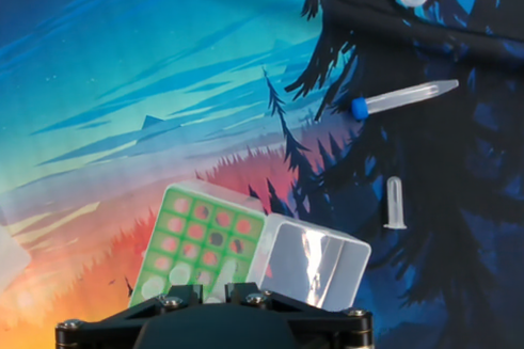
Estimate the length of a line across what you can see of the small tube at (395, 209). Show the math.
Physical span ≈ 5.4 cm
Edges: (395, 176), (395, 228)
Span in the image = 228 - 176 = 52 px
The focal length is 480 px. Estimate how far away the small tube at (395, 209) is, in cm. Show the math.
Distance from the camera = focal length × physical span / span in the image = 480 × 5.4 / 52 = 49.8 cm
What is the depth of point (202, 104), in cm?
51.7
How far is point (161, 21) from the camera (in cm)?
51.6
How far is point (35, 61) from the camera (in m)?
0.53
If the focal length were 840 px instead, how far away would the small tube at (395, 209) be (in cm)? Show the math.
Distance from the camera = focal length × physical span / span in the image = 840 × 5.4 / 52 = 87.2 cm
